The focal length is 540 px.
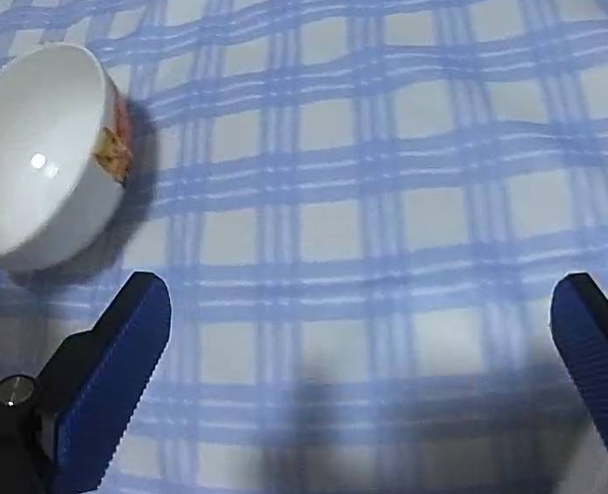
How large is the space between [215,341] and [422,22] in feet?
0.677

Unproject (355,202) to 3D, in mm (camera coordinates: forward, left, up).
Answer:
(256, -25, 21)

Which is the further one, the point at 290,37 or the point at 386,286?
the point at 290,37

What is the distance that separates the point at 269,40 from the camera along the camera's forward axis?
0.305 m

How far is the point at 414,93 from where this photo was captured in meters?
0.262

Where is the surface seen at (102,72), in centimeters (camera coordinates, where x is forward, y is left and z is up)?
(25.5, 10.7, 8.6)

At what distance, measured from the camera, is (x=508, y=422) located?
20.7 centimetres

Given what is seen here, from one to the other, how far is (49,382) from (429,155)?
8.29 inches

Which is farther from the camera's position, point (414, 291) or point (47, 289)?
point (47, 289)

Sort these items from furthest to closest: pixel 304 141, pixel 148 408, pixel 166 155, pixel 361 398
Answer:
pixel 166 155
pixel 304 141
pixel 148 408
pixel 361 398

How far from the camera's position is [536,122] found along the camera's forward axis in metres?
0.239

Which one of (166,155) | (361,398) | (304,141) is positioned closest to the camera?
(361,398)

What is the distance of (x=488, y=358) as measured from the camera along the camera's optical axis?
0.217 m

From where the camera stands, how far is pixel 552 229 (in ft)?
0.729

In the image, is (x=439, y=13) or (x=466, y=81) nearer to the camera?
(x=466, y=81)

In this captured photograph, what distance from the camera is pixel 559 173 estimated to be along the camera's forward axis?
22.5 cm

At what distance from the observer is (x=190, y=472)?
0.773ft

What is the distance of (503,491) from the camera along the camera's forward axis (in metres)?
0.199

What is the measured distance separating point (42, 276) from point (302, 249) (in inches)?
6.40

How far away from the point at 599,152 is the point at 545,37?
7.2 centimetres

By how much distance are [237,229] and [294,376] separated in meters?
0.078

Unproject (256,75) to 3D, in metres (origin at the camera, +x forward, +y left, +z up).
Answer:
(0.298, 0.028, 0.098)

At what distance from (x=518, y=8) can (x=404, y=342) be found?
19.1 centimetres
